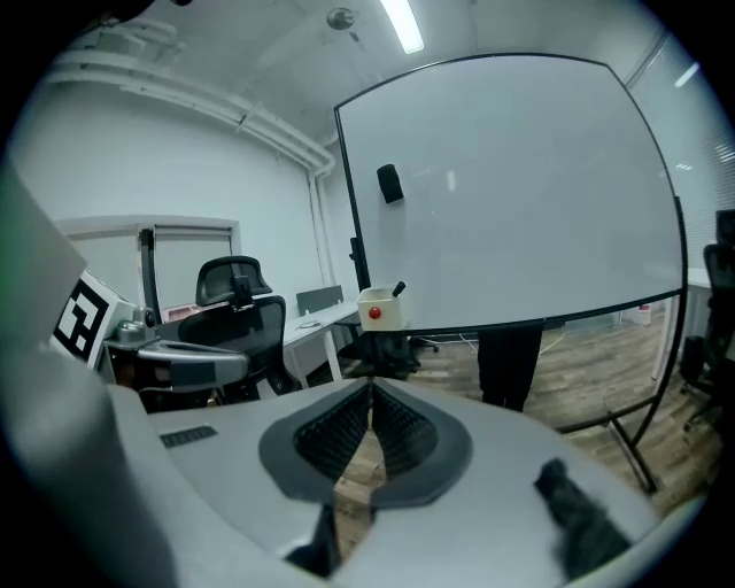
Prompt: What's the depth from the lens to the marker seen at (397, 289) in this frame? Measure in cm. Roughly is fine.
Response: It's about 40 centimeters away.

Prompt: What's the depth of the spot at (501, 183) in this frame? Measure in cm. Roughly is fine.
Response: It's about 33 centimeters away.

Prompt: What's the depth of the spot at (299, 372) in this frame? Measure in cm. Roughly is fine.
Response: It's about 171 centimeters away.

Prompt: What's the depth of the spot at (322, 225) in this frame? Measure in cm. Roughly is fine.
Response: It's about 245 centimeters away.

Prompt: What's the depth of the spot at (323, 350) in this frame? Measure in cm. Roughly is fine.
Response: It's about 217 centimeters away.

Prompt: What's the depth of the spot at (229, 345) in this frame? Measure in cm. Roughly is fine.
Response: It's about 59 centimeters away.

